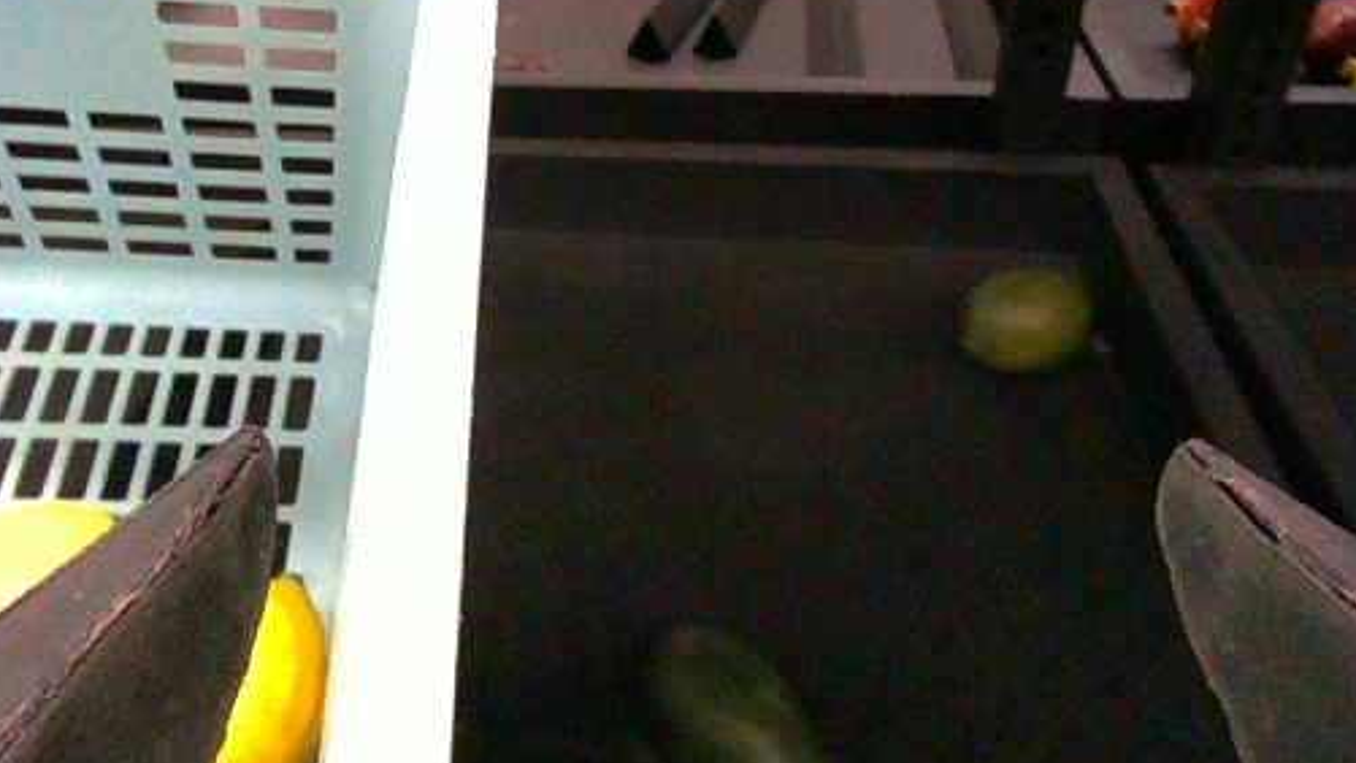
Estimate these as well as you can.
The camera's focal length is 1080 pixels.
Q: What's the grasp width for the yellow-green fruit?
(a) 26 millimetres (b) 57 millimetres (c) 84 millimetres (d) 39 millimetres
A: c
Q: For this image, determine the depth of the yellow-green fruit.
(a) 1151 millimetres (b) 692 millimetres
A: b
